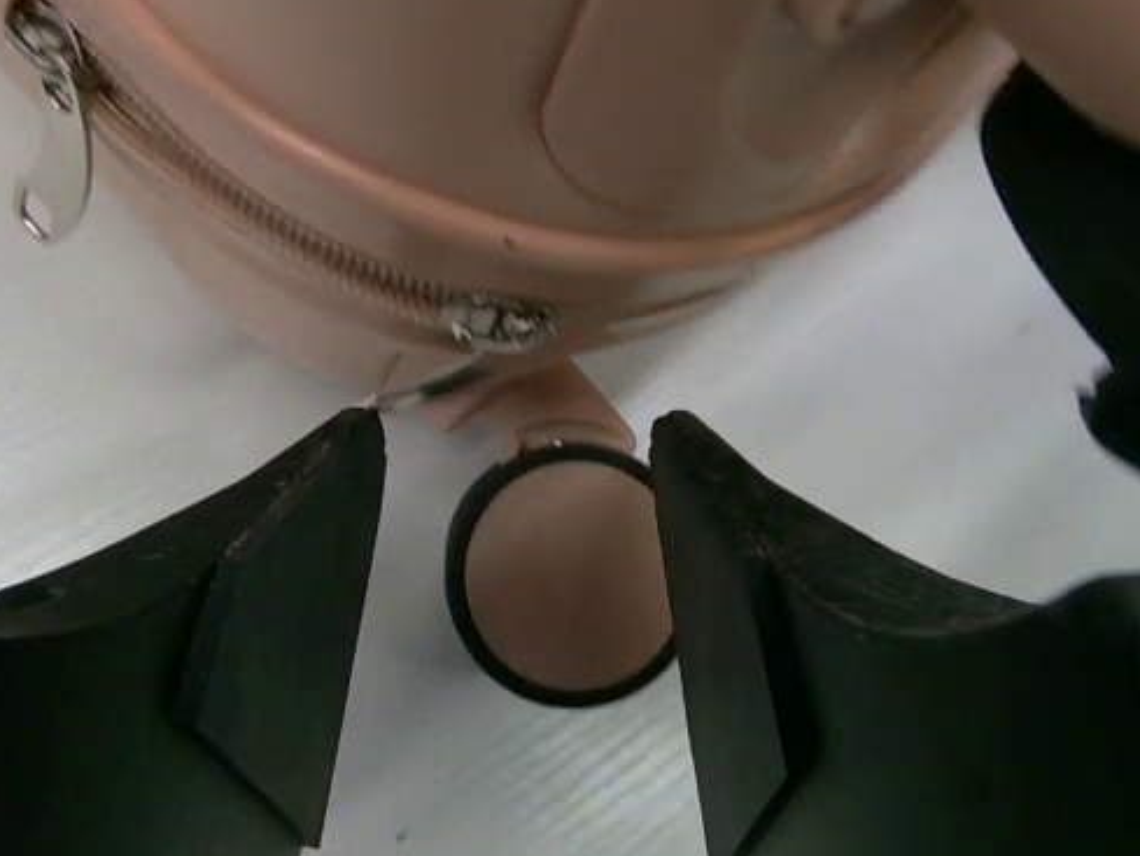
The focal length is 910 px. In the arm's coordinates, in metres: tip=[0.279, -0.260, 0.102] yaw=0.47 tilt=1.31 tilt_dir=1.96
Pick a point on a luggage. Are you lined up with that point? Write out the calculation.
Luggage: pixel (469, 61)
Where the gripper would land if lowered vertically: (428, 524)
Error right in the picture ≈ -0.021 m (measured in the arm's xy plane; from this camera angle, the point appears right of the landing spot)
Error up in the picture ≈ 0.015 m
Picture right, in the arm's axes = (cos(yaw), sin(yaw)) = (cos(0.47), sin(0.47)) = (0.892, 0.453)
Picture up, in the arm's axes = (-sin(yaw), cos(yaw)) = (-0.453, 0.892)
Move = error right × picture right + error up × picture up = -0.021 × (0.892, 0.453) + 0.015 × (-0.453, 0.892) = (-0.026, 0.004) m
Target = tip + move = (0.279, -0.260) + (-0.026, 0.004) = (0.253, -0.256) m
Length of the move = √((-0.026)² + 0.004²) = 0.026 m
Lined up (within 0.02 m)? 0.026 ≥ 0.02, so no
